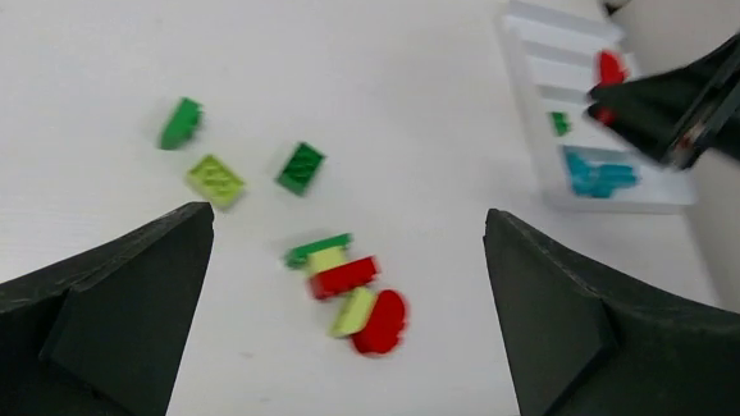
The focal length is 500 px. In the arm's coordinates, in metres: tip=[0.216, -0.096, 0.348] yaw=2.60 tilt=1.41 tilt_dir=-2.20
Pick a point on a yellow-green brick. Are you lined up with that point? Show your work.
Yellow-green brick: at (210, 177)
Spot straight below the gripper: (179, 357)
Error right in the picture ≈ -0.001 m
Error up in the picture ≈ 0.161 m
Picture right, in the arm's axes = (cos(yaw), sin(yaw)) = (cos(2.60), sin(2.60)) = (-0.857, 0.516)
Picture up, in the arm's axes = (-sin(yaw), cos(yaw)) = (-0.516, -0.857)
Move = error right · picture right + error up · picture up = -0.001 · (-0.857, 0.516) + 0.161 · (-0.516, -0.857) = (-0.082, -0.138) m
Target = tip + move = (0.216, -0.096) + (-0.082, -0.138) = (0.134, -0.234) m
Length of the move = √((-0.082)² + (-0.138)²) = 0.161 m
Lined up (within 0.02 m)? 0.161 ≥ 0.02, so no
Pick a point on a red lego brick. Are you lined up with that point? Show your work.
Red lego brick: at (345, 278)
Spot straight below the gripper: (179, 357)
Error right in the picture ≈ 0.134 m
Error up in the picture ≈ 0.076 m
Picture right, in the arm's axes = (cos(yaw), sin(yaw)) = (cos(2.60), sin(2.60)) = (-0.857, 0.516)
Picture up, in the arm's axes = (-sin(yaw), cos(yaw)) = (-0.516, -0.857)
Move = error right · picture right + error up · picture up = 0.134 · (-0.857, 0.516) + 0.076 · (-0.516, -0.857) = (-0.154, 0.004) m
Target = tip + move = (0.216, -0.096) + (-0.154, 0.004) = (0.062, -0.092) m
Length of the move = √((-0.154)² + 0.004²) = 0.154 m
Lined up (within 0.02 m)? 0.154 ≥ 0.02, so no
